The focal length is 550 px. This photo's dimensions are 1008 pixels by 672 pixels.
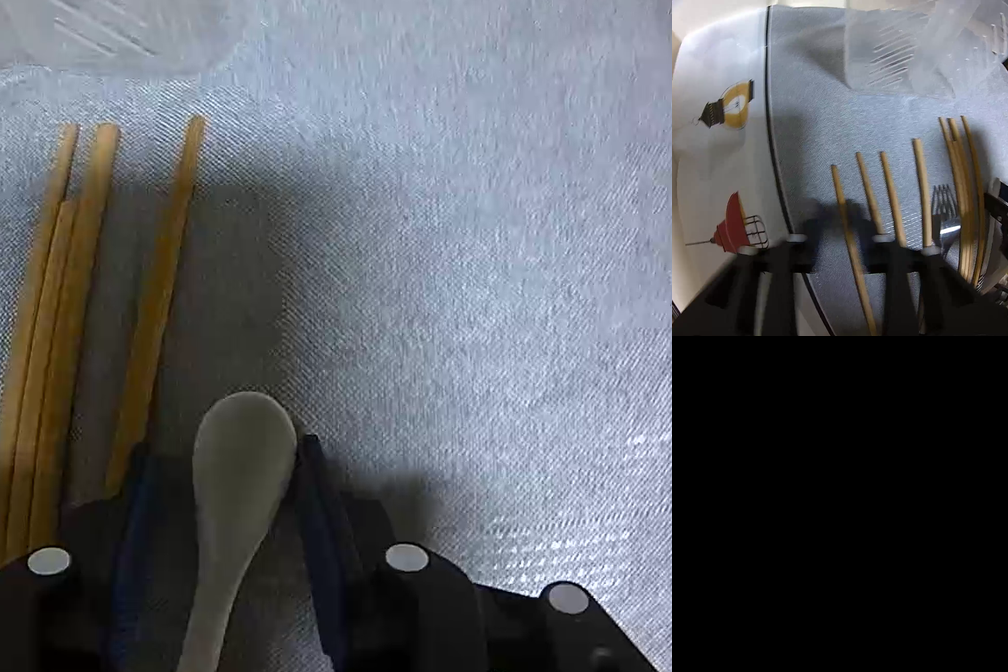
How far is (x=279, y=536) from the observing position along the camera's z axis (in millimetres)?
115

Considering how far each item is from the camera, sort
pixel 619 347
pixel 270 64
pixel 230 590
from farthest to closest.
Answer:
1. pixel 270 64
2. pixel 619 347
3. pixel 230 590

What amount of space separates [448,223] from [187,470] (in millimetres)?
88

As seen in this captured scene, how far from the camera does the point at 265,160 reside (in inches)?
5.48

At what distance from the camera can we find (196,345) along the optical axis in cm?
12.5

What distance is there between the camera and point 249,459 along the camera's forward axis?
109 millimetres

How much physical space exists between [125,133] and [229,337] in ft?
0.222

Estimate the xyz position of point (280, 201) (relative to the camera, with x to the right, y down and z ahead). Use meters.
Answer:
(-0.013, -0.034, 0.136)

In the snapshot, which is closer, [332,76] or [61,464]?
[61,464]

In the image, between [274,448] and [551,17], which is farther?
[551,17]

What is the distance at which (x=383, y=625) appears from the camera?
69mm

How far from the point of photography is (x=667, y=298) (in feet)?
0.419

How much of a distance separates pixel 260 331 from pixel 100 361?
0.127 ft

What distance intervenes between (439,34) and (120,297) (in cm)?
12.6

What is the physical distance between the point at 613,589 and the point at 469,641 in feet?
0.254

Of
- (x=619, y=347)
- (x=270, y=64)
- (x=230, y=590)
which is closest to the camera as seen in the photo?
(x=230, y=590)

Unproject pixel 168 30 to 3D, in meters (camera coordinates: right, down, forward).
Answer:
(-0.046, -0.091, 0.139)

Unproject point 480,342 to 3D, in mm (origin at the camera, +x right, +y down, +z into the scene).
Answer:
(35, 2, 130)

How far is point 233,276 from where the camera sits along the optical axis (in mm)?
130

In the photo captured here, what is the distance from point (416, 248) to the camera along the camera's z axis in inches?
5.33

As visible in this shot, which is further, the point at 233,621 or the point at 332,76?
the point at 332,76

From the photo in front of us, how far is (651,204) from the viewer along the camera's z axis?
0.439 ft

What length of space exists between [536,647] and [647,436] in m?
0.079
